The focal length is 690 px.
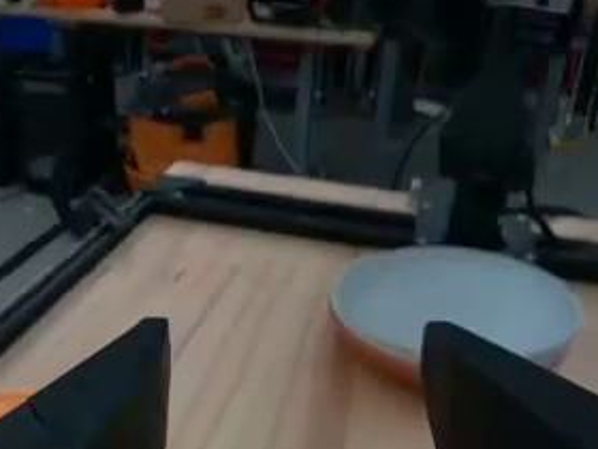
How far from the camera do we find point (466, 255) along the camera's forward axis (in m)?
0.674

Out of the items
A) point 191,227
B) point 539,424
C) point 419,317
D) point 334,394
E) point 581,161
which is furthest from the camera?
point 581,161

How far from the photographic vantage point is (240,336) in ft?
1.909

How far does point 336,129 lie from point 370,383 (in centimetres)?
326.7

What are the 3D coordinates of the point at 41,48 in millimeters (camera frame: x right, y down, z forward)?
(-1245, -851, 3263)

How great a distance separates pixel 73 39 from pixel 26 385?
296.8 cm

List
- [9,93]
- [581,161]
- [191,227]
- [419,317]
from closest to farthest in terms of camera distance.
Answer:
1. [419,317]
2. [191,227]
3. [9,93]
4. [581,161]

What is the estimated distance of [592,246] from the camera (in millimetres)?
758

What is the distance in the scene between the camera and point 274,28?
2.805 metres

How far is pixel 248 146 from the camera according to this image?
119.45 inches

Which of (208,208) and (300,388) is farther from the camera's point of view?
(208,208)

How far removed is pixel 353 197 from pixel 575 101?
3.811 m

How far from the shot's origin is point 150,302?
620mm

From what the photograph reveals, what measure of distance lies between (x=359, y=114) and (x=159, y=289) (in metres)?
3.253

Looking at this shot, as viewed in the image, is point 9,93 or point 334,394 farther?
point 9,93

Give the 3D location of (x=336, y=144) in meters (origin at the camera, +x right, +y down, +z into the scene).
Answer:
(0.184, -0.409, 3.591)

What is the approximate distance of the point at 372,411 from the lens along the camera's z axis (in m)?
0.508

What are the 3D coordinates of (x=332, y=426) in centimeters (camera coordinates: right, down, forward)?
(2.2, 14.2, 48.8)

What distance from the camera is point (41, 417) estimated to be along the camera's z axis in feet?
0.223

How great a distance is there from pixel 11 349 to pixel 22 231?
2.328 metres

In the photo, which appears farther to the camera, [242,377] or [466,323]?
[466,323]

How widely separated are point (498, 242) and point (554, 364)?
0.222 metres

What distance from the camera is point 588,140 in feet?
13.372
